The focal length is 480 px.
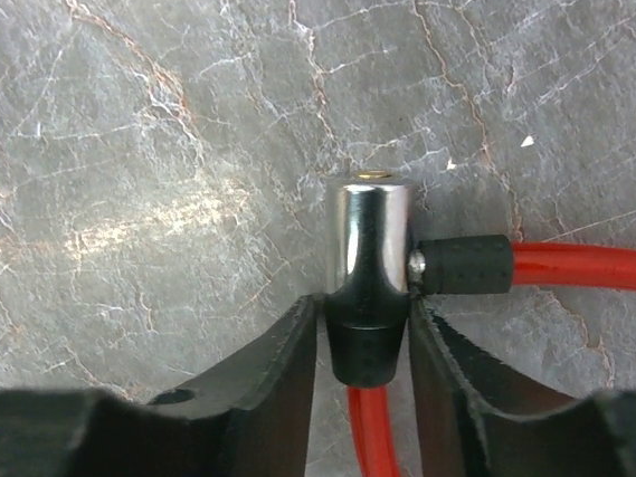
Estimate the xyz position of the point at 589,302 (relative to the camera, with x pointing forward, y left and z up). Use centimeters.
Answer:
(15.3, -9.1, -2.1)

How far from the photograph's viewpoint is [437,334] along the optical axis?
0.105m

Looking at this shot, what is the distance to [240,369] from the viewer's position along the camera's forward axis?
0.089 m

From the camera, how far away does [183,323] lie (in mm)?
157

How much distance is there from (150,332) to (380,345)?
0.073m

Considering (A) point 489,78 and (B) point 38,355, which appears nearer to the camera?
(A) point 489,78

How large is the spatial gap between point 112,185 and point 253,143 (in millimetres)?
42

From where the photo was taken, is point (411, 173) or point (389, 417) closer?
point (411, 173)

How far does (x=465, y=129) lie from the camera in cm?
13.8

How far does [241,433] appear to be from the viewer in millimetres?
63

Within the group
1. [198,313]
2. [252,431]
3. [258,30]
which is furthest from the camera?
[198,313]

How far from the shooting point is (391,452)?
0.541ft

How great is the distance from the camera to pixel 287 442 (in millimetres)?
97

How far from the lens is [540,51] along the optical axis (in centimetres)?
13.2

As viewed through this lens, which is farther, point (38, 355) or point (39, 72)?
point (38, 355)

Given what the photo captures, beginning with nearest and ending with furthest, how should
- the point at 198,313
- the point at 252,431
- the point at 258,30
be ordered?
the point at 252,431 → the point at 258,30 → the point at 198,313

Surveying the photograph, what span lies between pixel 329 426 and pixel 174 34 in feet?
0.430

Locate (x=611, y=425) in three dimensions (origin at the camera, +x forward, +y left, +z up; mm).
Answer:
(32, -21, -13)

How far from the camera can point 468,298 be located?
153mm

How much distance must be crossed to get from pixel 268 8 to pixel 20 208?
90 mm

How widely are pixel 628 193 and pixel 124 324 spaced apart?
164 millimetres

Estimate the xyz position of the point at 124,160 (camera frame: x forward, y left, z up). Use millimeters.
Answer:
(143, 54, 22)

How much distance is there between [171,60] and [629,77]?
0.427 feet
